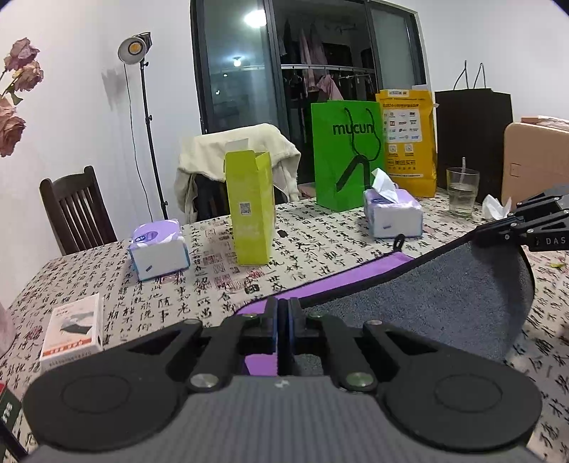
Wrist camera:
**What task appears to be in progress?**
Manipulating or folding a grey cloth

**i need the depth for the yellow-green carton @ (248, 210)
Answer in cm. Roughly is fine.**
Roughly 40cm

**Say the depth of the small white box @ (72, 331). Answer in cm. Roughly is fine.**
Roughly 25cm

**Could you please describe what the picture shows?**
A black gripper is positioned over a dark grey cloth and a purple item on a table with a patterned covering, with boxes, bags and a drinking glass around them and a mirrored wardrobe in the background.

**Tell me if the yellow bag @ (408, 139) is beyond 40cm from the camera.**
Yes

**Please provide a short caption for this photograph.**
Robot gripper handling cloth on a patterned table

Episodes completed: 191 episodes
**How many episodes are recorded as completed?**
191 episodes

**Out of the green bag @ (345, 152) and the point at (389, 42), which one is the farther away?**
The point at (389, 42)

